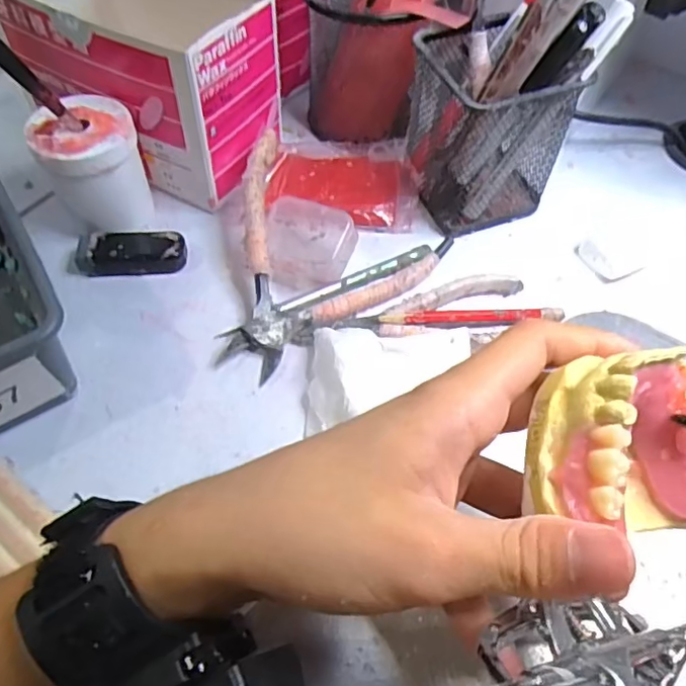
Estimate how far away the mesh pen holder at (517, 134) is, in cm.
35.8
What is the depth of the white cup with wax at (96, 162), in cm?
34.0
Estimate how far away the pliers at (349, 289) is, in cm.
33.6
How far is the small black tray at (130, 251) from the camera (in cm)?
34.7
